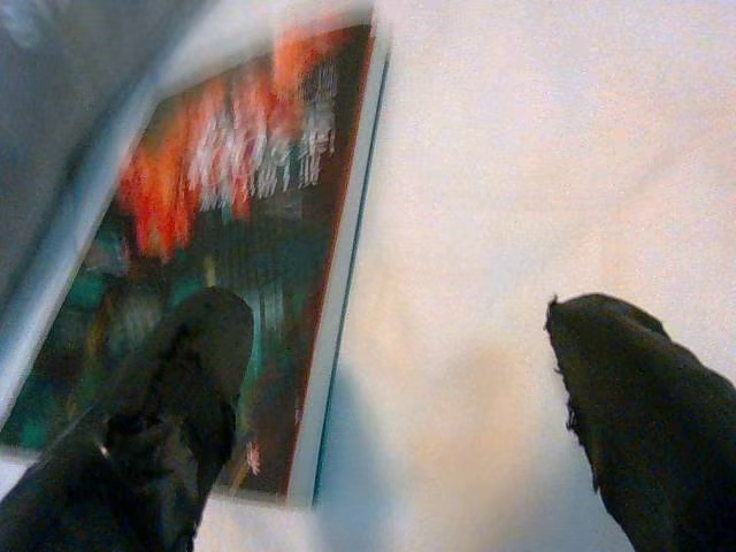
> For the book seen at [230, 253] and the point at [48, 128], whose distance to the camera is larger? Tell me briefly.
The point at [48, 128] is further.
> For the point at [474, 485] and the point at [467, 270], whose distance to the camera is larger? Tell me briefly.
The point at [467, 270] is further.
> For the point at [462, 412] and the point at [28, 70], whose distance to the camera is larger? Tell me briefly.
The point at [28, 70] is further.
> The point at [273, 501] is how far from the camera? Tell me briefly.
It's about 13.0 cm away.
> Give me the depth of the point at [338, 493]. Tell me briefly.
The camera is 13.7 cm from the point at [338, 493].
